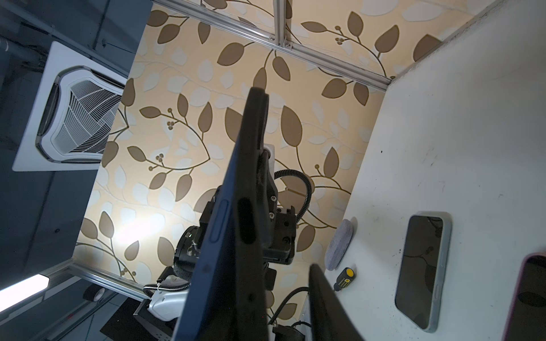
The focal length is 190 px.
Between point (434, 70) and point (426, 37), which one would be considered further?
point (426, 37)

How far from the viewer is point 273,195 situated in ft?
0.676

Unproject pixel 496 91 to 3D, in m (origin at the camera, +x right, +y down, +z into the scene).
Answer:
(0.316, -0.102, 0.279)

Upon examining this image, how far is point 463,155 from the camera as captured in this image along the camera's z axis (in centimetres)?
29.6

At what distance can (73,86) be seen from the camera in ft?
5.113

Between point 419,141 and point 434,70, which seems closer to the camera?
point 419,141

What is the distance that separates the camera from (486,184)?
250 mm

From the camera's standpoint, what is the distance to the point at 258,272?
0.236ft

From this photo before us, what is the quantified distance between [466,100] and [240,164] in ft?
1.383

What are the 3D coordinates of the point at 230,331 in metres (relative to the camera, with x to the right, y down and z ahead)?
(-0.016, 0.051, 0.062)

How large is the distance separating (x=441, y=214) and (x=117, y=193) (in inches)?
39.07

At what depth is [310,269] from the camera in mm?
90

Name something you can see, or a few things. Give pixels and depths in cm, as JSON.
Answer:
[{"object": "blue-edged phone", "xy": [218, 233], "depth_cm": 7.6}, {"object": "black case", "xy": [250, 176], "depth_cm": 9.3}]

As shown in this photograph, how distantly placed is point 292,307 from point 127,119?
0.938 metres

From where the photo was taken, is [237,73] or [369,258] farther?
[237,73]

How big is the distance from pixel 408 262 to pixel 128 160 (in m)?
0.923

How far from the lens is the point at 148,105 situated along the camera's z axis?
74.1 centimetres

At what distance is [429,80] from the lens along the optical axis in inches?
17.70
